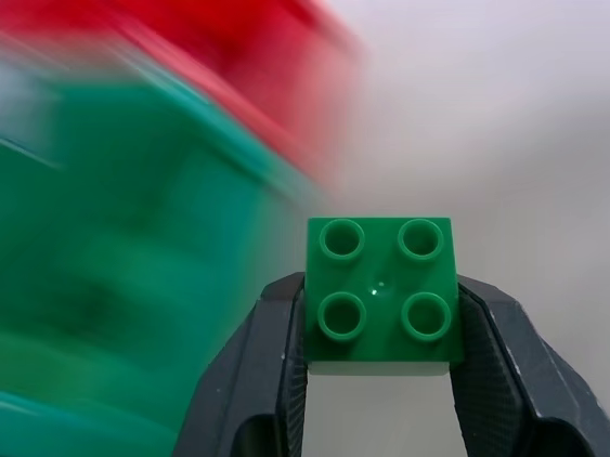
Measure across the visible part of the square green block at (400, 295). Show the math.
Actual size ≈ 3.0 cm
Edge pixels: (304, 295), (458, 295)
Apparent size = 458 − 304 = 154 px
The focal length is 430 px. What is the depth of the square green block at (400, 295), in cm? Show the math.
Distance from the camera = focal length × actual size / apparent size = 430 × 3.0 / 154 = 8.4 cm
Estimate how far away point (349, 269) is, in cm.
8.7
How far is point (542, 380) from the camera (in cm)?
6.1
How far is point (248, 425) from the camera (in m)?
0.057
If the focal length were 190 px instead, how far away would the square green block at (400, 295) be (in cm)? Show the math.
Distance from the camera = focal length × actual size / apparent size = 190 × 3.0 / 154 = 3.7 cm
